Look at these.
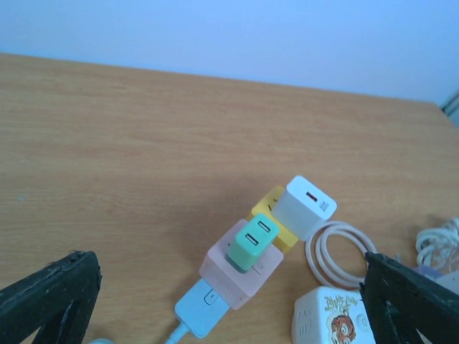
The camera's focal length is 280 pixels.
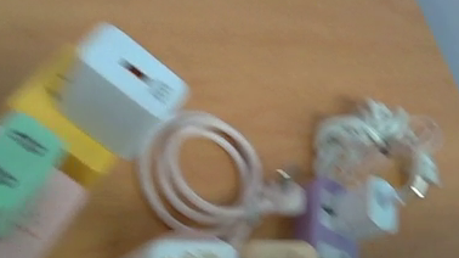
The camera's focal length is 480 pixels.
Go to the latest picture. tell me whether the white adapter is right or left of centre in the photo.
left

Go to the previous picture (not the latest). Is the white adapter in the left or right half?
right

